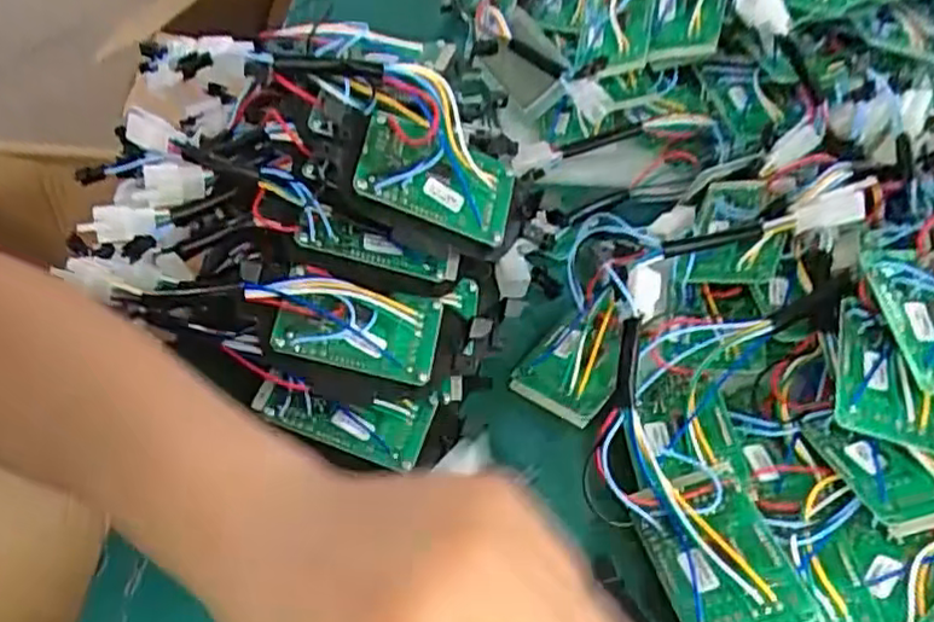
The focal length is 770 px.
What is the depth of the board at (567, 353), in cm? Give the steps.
Edges: (613, 294), (517, 394)
Physical size ≈ 7.3 cm
Size in the image = √((613 - 517)² + (394 - 294)²) = 139 px
Distance = focal length · physical size / size in the image = 770 · 7.3 / 139 = 40.4 cm
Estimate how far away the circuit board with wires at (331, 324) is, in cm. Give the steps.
Edges: (244, 298), (438, 340)
Physical size ≈ 9.6 cm
Size in the image = √((438 - 244)² + (340 - 298)²) = 198 px
Distance = focal length · physical size / size in the image = 770 · 9.6 / 198 = 37.3 cm
